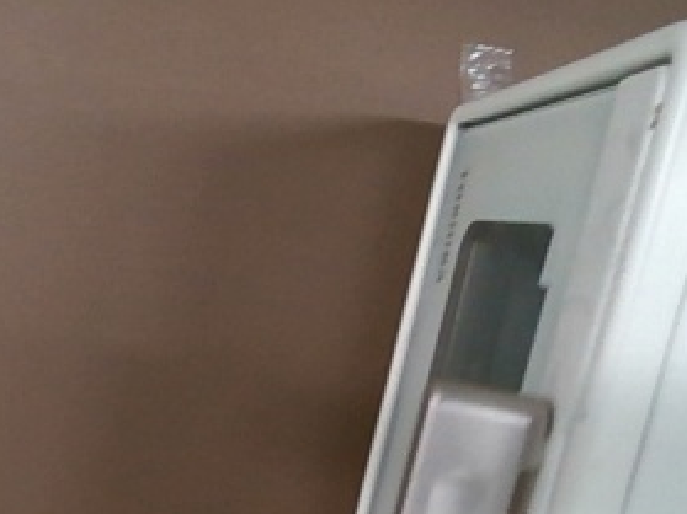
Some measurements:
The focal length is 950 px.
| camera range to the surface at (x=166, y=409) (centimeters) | 39.2 |
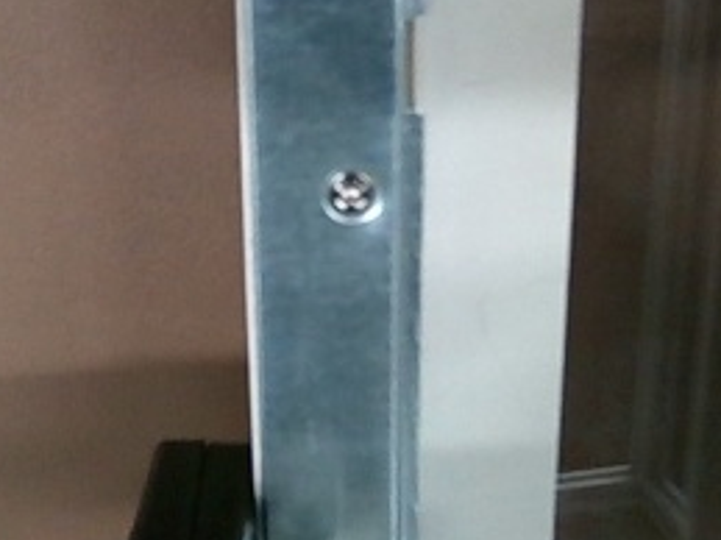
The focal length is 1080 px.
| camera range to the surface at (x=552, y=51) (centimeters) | 15.3 |
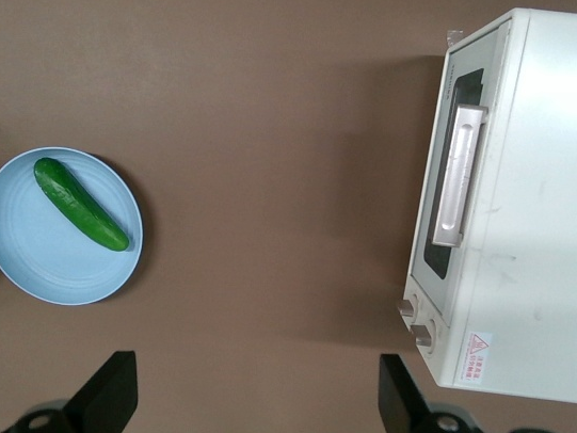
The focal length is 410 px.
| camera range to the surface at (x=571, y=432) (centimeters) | 64.4 |
